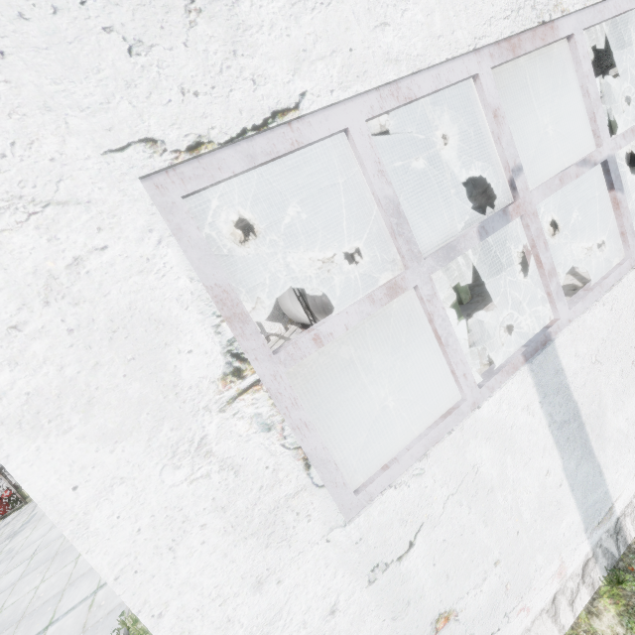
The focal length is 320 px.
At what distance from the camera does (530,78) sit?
67.2 feet

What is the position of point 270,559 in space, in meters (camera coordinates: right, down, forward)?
(-0.29, 1.51, 1.99)

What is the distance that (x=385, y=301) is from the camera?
226 cm

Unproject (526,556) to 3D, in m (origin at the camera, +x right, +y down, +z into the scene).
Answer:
(1.90, 2.17, 2.89)

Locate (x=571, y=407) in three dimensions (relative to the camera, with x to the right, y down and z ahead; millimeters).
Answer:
(2427, 859, 3039)

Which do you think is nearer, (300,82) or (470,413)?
(300,82)

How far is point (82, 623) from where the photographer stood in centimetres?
634

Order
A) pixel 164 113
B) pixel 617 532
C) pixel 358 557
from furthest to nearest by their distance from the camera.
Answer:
pixel 617 532 → pixel 358 557 → pixel 164 113

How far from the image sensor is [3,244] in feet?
4.76

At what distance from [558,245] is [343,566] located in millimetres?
13871

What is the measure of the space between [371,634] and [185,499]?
5.82ft

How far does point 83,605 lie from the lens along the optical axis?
22.3ft

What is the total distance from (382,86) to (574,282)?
9593 mm

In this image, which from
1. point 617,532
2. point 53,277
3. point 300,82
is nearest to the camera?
point 53,277

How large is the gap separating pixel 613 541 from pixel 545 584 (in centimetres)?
110

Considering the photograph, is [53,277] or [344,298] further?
[344,298]

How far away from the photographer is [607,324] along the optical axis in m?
3.20

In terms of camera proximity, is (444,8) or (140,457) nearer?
(140,457)

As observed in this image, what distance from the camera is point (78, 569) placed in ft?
26.5

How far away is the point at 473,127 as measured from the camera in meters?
25.1

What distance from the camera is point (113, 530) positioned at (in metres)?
1.66

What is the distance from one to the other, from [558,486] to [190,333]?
3.58 metres

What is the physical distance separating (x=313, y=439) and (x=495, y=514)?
74.4 inches
